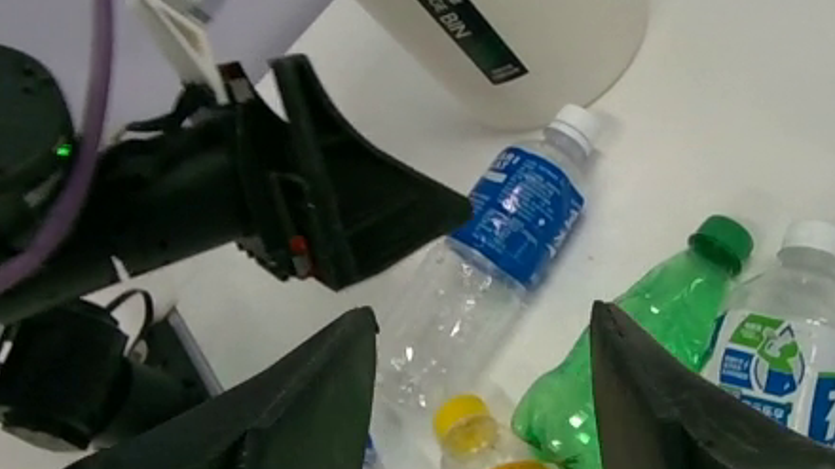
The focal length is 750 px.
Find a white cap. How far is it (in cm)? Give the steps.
Position in the image: (574, 120)
Edge pixels: (559, 111), (597, 140)
Size in pixels = √((597 − 559)² + (140 − 111)²) = 48 px
Real size ≈ 3.0 cm
Distance = focal length × real size ÷ size in pixels = 750 × 3.0 ÷ 48 = 46.9 cm
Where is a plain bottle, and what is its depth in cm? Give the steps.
Position in the image: (460, 304)
Edge pixels: (396, 403), (584, 110)
Size in pixels = √((584 − 396)² + (403 − 110)²) = 348 px
Real size ≈ 21.9 cm
Distance = focal length × real size ÷ size in pixels = 750 × 21.9 ÷ 348 = 47.2 cm
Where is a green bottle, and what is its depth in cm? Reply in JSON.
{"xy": [676, 300], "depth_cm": 36.9}
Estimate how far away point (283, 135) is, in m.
0.32
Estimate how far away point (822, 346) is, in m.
0.30
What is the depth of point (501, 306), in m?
0.46
